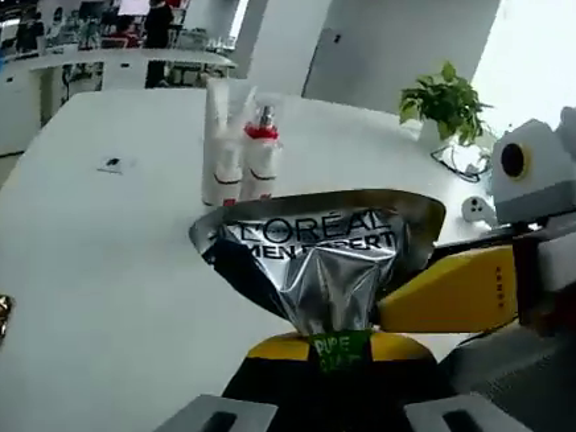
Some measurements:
Which of the spot at column 460, row 153 and the spot at column 386, row 65 is at the front, depth-wise?
A) the spot at column 460, row 153 B) the spot at column 386, row 65
A

Estimate the real-world distance between the spot at column 485, row 53 and the spot at column 234, row 369.
A) 7.55 meters B) 4.60 meters C) 2.81 meters D) 1.71 meters
C

How far off is the spot at column 502, row 62 from whoever took this picture?
A) 2.52 meters B) 1.60 meters
B

closest to cam between the spot at column 485, row 53 and the spot at column 509, row 217?
A) the spot at column 485, row 53 B) the spot at column 509, row 217
B

From the camera's point of view, is the spot at column 234, row 369 more than 0.5 meters away?
A) No B) Yes
A

Give an estimate of the distance between the spot at column 509, row 217 and the spot at column 502, row 62.
A) 0.85 meters B) 2.58 meters C) 0.49 meters D) 1.49 meters
B

What's the distance from my viewpoint to the spot at column 319, row 13?
A) 2.37 meters B) 4.44 meters C) 8.31 meters D) 15.54 meters
A

Q: distance between the spot at column 460, row 153 and the spot at column 386, row 65?
A) 1.11 meters B) 2.04 meters C) 0.60 meters
B

